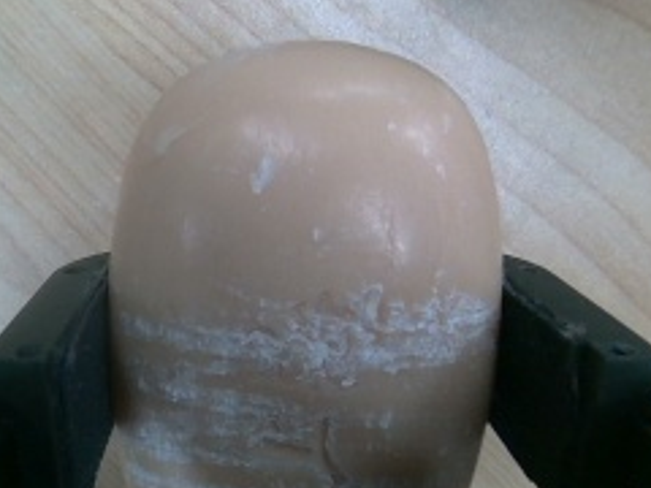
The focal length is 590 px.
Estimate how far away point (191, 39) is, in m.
0.12
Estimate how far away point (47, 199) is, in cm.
12.2
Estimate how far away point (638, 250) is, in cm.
12.9
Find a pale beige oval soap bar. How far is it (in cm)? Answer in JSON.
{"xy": [307, 256], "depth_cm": 7.2}
